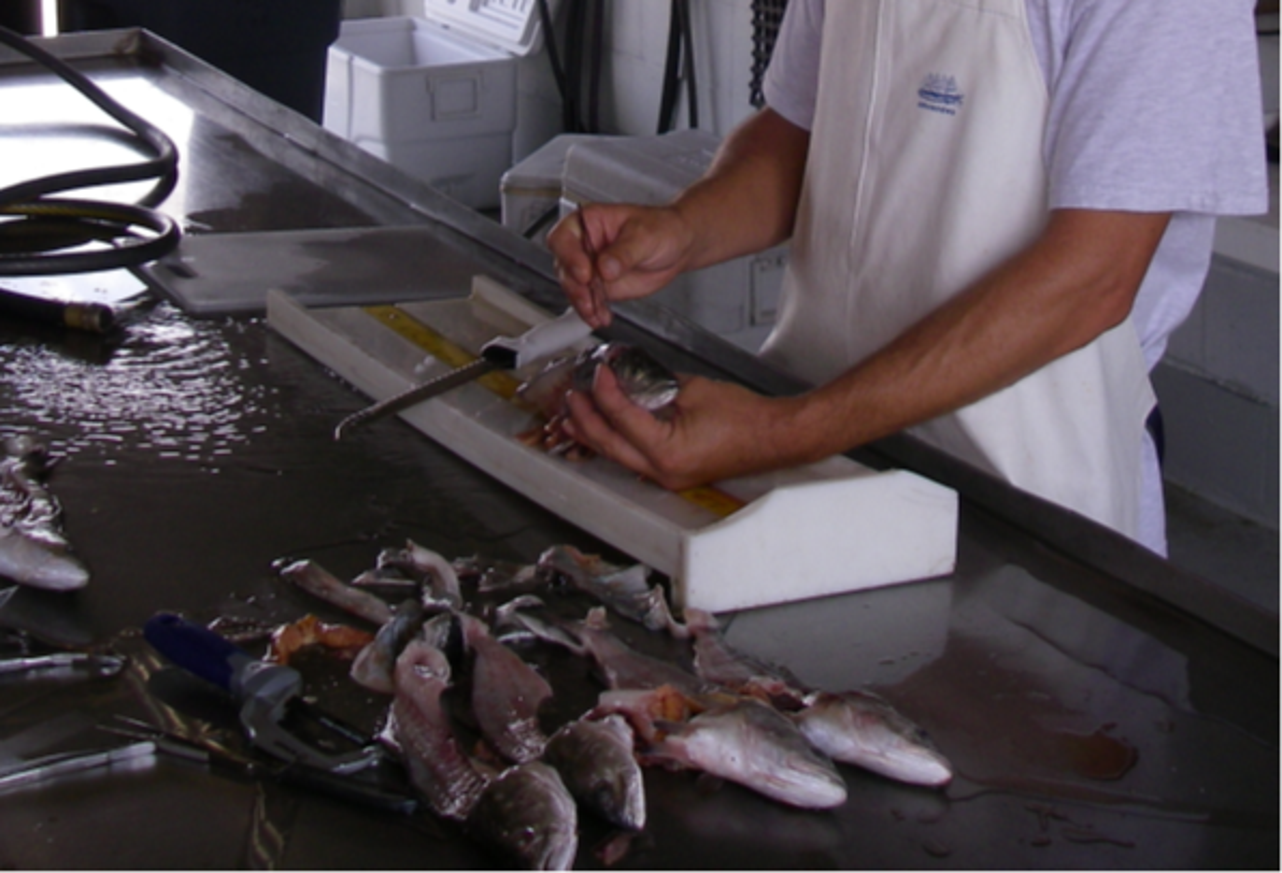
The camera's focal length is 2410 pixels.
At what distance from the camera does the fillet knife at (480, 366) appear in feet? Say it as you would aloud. Six feet
